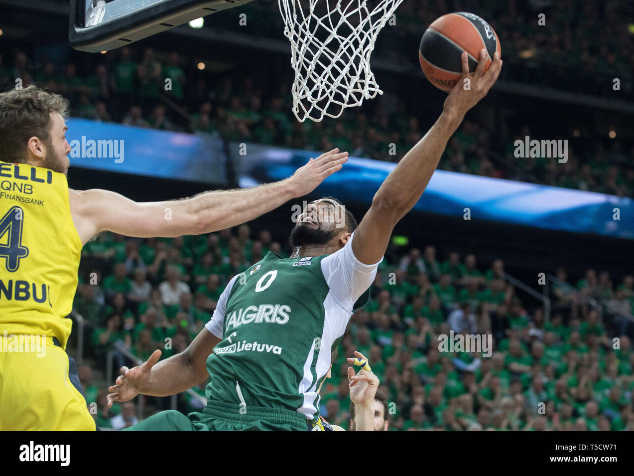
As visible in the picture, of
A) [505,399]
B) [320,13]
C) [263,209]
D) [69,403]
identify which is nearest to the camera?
[69,403]

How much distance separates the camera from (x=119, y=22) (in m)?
3.96

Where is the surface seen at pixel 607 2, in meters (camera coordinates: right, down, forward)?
(6.73, -5.46, 18.02)

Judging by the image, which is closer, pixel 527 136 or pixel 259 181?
pixel 259 181

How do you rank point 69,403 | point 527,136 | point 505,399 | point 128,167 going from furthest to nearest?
point 527,136 → point 128,167 → point 505,399 → point 69,403

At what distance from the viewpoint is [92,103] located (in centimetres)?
1118

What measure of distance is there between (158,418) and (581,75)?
50.1ft

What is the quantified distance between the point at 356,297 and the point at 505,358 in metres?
7.97

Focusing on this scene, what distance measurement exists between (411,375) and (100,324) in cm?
377

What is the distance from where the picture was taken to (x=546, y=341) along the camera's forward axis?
11.8 meters

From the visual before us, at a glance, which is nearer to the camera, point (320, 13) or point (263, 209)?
point (263, 209)

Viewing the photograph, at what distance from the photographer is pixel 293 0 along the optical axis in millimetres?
4340

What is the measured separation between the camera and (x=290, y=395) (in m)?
3.22

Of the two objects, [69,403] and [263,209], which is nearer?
[69,403]

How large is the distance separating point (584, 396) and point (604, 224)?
529cm

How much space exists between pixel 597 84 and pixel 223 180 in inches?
353

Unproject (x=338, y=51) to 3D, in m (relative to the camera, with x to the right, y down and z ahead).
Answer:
(0.13, -1.07, 4.48)

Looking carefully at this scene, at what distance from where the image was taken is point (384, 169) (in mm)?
12904

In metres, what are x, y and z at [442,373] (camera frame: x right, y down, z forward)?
(1.59, 1.71, 9.85)

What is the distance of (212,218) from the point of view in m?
3.04

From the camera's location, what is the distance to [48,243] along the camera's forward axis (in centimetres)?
274

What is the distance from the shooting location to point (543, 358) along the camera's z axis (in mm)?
11268
